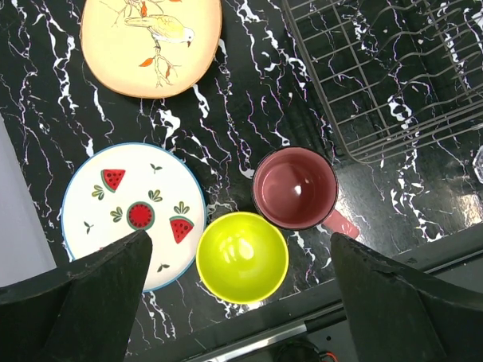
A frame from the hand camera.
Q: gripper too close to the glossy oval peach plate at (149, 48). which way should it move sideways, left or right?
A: Right.
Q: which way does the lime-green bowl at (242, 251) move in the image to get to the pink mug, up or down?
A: Up.
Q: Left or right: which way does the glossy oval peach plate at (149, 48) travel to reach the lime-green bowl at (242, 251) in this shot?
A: Right.
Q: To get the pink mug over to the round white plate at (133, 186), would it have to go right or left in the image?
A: Left.
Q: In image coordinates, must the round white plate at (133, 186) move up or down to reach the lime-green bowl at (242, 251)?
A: Down.
